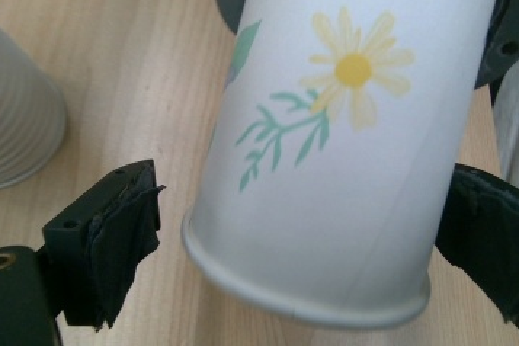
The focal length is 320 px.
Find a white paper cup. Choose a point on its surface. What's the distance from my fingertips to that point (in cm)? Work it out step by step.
Where the fingertips would meet: at (288, 177), depth: about 11.2 cm
White paper cup: at (310, 224), depth: about 6.1 cm
Forward = object depth - fingertip depth = 6.1 - 11.2 = -5.1 cm
Right of the fingertips: about 0.0 cm
Down from the fingertips: about 0.8 cm
Straight-line distance = sqrt(forward^2 + right^2 + down^2) = sqrt((-5.1)^2 + 0.0^2 + 0.8^2) = 5.2 cm
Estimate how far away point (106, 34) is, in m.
0.187
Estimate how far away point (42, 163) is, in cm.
16.1
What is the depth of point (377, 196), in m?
0.060
